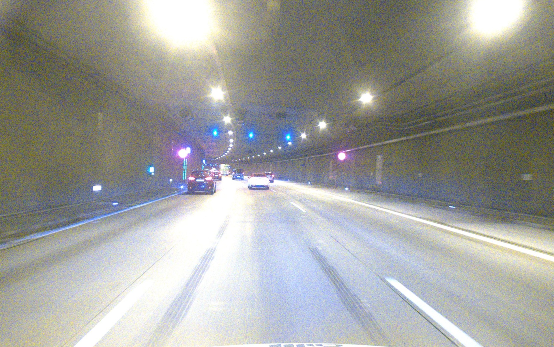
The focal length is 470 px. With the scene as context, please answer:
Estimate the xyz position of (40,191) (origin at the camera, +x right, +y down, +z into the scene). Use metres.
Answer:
(-7.49, 0.62, 14.47)

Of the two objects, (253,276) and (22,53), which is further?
(22,53)

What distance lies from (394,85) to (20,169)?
44.2ft

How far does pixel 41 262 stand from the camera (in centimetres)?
768

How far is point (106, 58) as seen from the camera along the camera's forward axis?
16.7 meters

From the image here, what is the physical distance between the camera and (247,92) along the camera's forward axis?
22.2 m

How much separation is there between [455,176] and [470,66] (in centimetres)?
817

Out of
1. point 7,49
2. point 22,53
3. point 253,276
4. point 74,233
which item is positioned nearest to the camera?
point 253,276

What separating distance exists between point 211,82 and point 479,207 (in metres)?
12.4

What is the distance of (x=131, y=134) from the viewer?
25.1 meters

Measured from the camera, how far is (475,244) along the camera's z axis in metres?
10.4

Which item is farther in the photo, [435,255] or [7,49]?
[7,49]

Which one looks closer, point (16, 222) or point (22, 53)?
point (16, 222)

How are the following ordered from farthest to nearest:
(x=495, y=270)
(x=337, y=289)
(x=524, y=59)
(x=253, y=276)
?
(x=524, y=59) > (x=495, y=270) > (x=253, y=276) > (x=337, y=289)

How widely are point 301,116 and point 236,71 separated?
61.8 ft

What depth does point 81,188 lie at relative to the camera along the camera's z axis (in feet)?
59.0

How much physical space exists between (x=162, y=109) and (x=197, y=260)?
1065 inches

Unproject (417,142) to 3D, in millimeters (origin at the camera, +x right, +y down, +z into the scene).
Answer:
(7900, -1585, 27114)

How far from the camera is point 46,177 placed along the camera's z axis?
14885 mm

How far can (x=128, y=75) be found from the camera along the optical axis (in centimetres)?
1952

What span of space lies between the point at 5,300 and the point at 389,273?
17.1 feet

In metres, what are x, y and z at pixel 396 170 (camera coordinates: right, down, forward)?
(7.59, 0.00, 30.63)

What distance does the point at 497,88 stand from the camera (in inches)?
718
